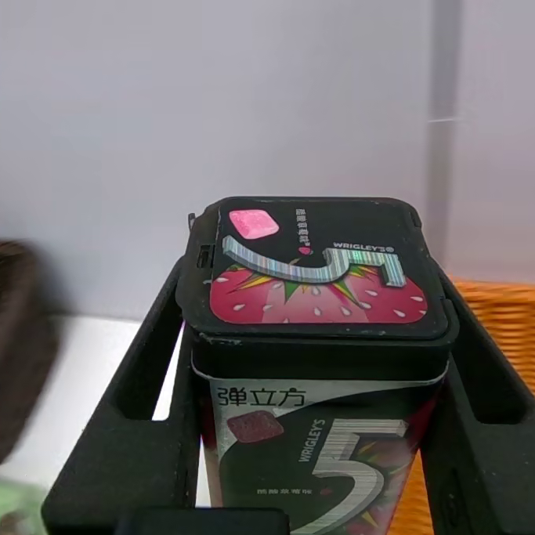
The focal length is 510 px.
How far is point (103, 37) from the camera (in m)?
0.252
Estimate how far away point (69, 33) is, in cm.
25.5
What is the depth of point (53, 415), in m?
0.432
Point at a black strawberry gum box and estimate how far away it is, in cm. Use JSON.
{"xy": [319, 316], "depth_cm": 8.2}
